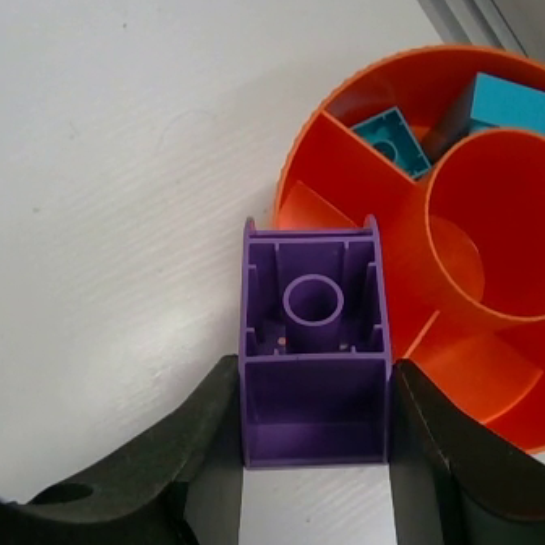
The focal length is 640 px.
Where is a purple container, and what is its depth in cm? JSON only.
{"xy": [315, 336], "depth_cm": 14.6}
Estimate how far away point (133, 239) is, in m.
0.29
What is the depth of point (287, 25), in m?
0.33
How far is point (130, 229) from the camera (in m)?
0.29
